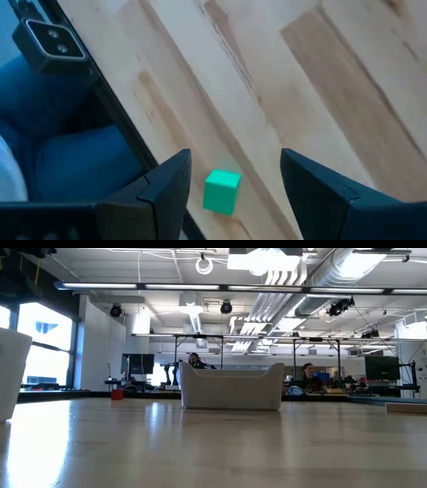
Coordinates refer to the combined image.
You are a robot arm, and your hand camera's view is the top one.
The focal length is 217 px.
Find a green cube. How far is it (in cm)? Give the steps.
Location: (221, 190)
Edges: (216, 212), (224, 171)
Size in pixels = √((224 - 216)² + (212 - 171)²) = 42 px
Actual size ≈ 4.1 cm
Distance = focal length · actual size / size in pixels = 217 · 4.1 / 42 = 21.2 cm
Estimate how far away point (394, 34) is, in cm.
17.4
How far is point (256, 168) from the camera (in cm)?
22.0
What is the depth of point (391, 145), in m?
0.187
